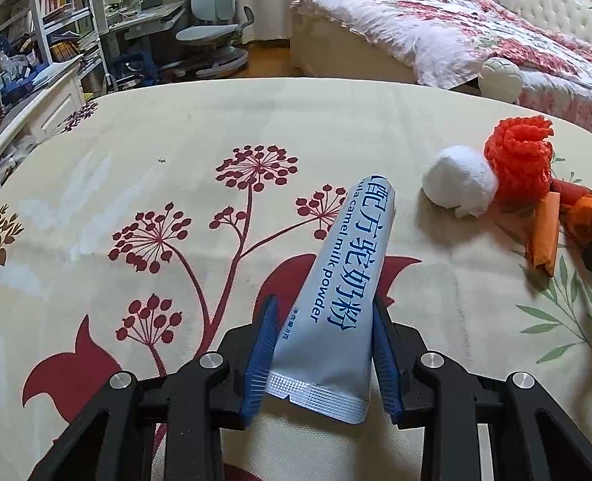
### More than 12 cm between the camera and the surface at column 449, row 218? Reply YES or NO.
YES

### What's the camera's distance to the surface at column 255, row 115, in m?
0.258 m or so.

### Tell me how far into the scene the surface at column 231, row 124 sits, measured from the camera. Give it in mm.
249 mm from the camera.

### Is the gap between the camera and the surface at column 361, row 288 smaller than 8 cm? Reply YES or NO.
NO

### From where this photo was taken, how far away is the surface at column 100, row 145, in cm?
About 24.8 cm.

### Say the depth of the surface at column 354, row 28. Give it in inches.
About 32.6 in from the camera.

